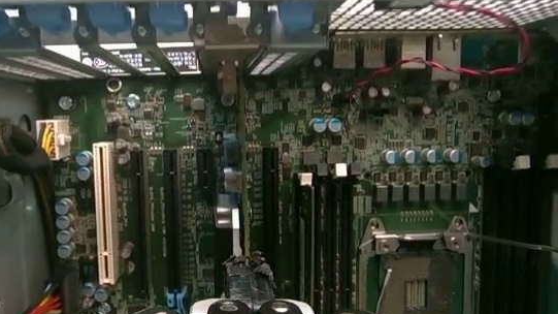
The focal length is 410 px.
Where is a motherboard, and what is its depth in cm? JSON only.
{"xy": [327, 168], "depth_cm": 24.3}
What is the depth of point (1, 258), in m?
0.205
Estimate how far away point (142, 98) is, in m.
0.251
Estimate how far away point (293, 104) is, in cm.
25.4
